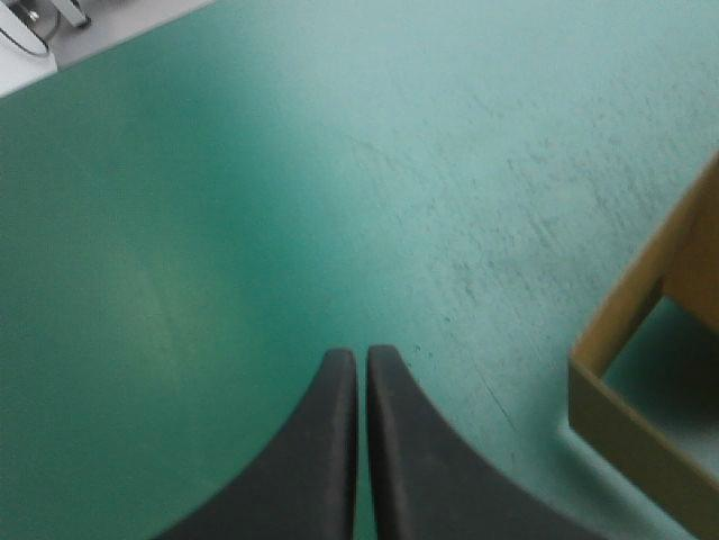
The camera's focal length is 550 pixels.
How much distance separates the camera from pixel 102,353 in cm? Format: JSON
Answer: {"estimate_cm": 45.6}
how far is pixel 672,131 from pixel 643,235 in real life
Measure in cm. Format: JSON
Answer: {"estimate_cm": 9.4}
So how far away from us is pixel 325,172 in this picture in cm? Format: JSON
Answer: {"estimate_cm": 48.6}
